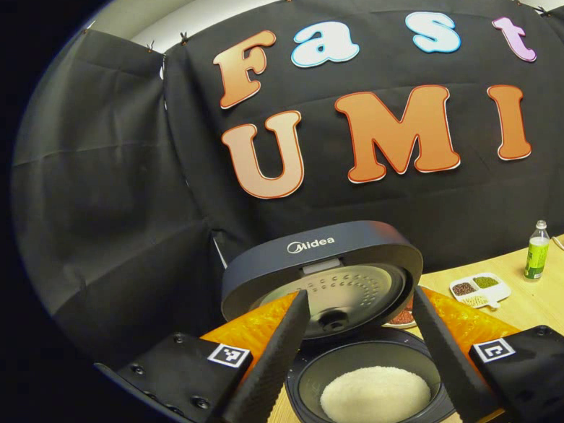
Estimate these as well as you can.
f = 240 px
Which sits closer to the camera, the rice cooker near (x=323, y=271) or the spot at (x=213, y=183), in this frame?
A: the rice cooker near (x=323, y=271)
B: the spot at (x=213, y=183)
A
Which sits closer to the camera, the spot at (x=243, y=330) or the spot at (x=209, y=133), in this frame?
A: the spot at (x=209, y=133)
B: the spot at (x=243, y=330)
B
Which sits closer to the camera, the spot at (x=283, y=123) or the spot at (x=435, y=303), in this frame?
A: the spot at (x=283, y=123)
B: the spot at (x=435, y=303)
B
Which sits closer to the camera, the spot at (x=395, y=118) or the spot at (x=204, y=151), in this frame?
A: the spot at (x=395, y=118)
B: the spot at (x=204, y=151)
A
Roughly how far is the rice cooker near (x=323, y=271) from the spot at (x=243, y=330) in the actual scene?
A: 0.030 metres
B: 0.045 metres
C: 0.070 metres
D: 0.106 metres
D
